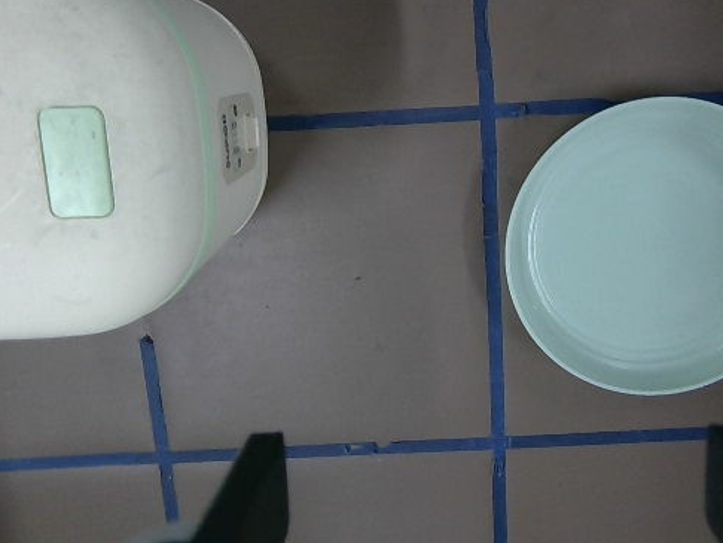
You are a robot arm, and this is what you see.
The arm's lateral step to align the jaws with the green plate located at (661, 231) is 13.5 centimetres right.
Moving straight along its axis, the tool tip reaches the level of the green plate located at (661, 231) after 30.4 centimetres.
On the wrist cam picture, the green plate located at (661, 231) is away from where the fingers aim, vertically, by 0.5 centimetres up.
